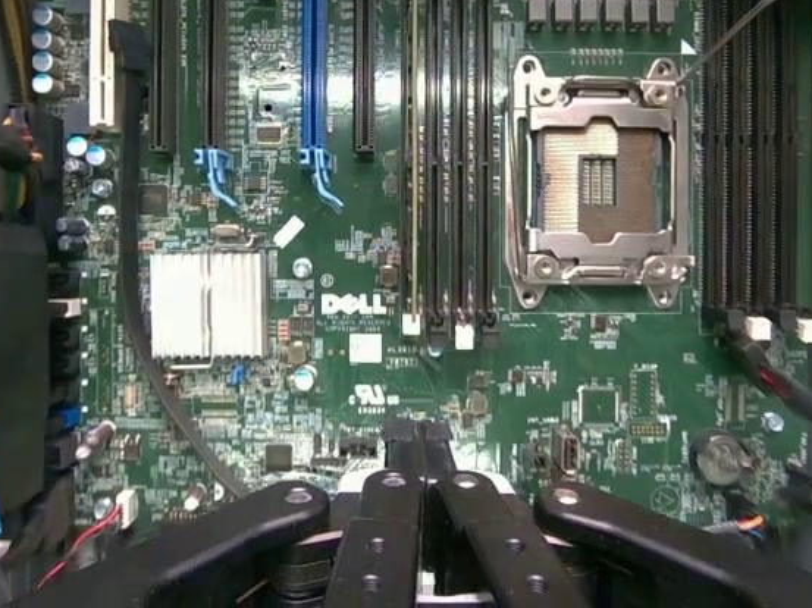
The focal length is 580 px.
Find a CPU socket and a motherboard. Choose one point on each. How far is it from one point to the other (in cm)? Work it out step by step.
CPU socket: at (595, 156), depth ≈ 23.5 cm
Motherboard: at (454, 188), depth ≈ 23.3 cm
Offset across the image ≈ 5.9 cm
Depth offset = 23.5 - 23.3 = 0.2 cm
Straight-line distance = √(offset across the image² + depth offset²) = √(5.9² + 0.2²) = 5.9 cm
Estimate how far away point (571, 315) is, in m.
0.24
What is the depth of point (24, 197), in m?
0.21
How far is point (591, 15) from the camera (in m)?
0.23
